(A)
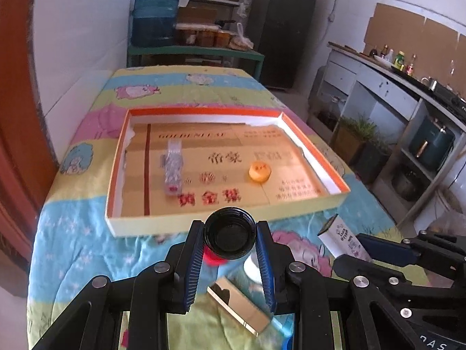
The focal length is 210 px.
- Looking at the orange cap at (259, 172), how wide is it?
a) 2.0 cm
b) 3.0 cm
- b
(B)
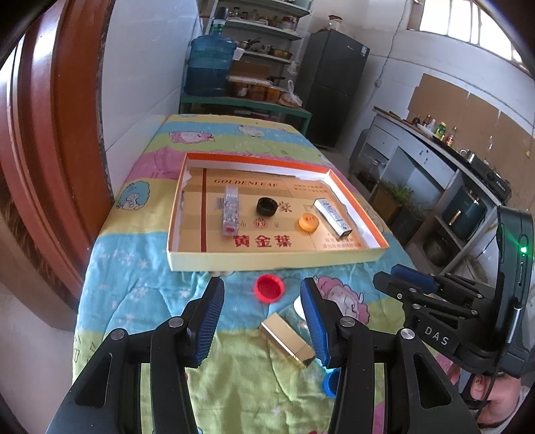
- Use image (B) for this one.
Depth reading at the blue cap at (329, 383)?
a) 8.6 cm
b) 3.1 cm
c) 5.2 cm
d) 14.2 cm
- d
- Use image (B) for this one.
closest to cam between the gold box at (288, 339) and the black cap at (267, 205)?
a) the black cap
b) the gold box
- b
